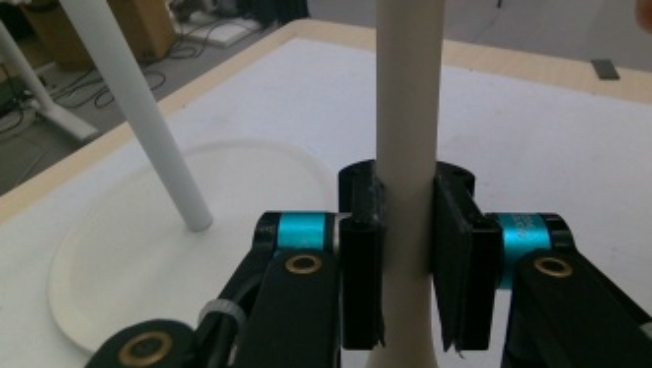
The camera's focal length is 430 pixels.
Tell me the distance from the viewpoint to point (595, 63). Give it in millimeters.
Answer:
Maybe 472 mm.
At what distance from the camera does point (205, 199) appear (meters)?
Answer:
About 0.346 m.
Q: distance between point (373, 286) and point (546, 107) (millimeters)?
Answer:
Roughly 388 mm.
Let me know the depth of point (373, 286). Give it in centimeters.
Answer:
About 7.6 cm.
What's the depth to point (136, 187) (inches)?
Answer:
That's 14.4 in.
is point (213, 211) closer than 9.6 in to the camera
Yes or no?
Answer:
no
